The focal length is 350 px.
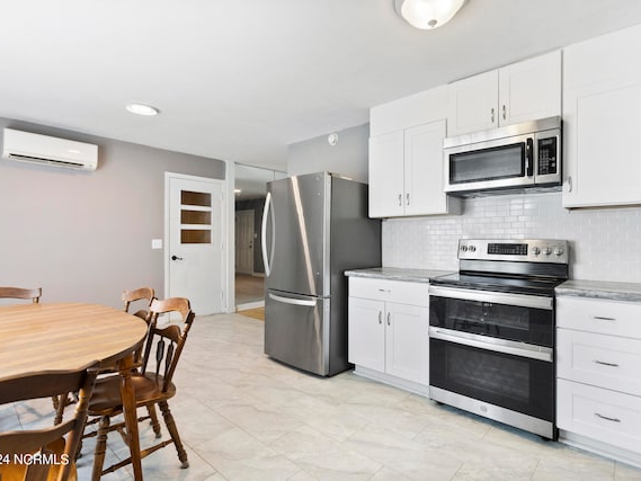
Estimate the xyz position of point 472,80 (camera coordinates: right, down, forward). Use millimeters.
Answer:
(1139, -1196, 2566)

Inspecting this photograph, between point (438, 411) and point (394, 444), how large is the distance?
54cm

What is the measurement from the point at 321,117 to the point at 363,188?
0.89m

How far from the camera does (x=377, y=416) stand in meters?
2.33

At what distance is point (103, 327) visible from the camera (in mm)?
1717

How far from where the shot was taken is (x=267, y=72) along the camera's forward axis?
2.63 meters

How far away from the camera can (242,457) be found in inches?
74.9

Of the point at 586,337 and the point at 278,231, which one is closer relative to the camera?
the point at 586,337

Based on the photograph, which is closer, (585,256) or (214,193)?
(585,256)

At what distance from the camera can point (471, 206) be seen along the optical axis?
286 centimetres

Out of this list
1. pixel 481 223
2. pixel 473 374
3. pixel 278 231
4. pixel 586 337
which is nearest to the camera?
pixel 586 337

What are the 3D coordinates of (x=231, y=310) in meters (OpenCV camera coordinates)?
(-1.43, 1.13, 5.65)

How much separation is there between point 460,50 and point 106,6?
2.10m

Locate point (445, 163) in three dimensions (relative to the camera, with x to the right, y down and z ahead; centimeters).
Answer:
(97, -59, 267)

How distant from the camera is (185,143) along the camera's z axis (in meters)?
4.60

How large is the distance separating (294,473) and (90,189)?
13.2 ft

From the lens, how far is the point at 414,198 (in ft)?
9.57

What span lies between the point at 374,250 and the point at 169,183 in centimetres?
316

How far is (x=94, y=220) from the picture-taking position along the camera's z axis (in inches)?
168

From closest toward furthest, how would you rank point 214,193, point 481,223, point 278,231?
point 481,223 < point 278,231 < point 214,193

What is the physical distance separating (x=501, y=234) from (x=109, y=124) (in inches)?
160

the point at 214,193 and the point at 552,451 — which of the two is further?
the point at 214,193

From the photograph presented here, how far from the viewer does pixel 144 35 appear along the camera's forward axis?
7.12ft
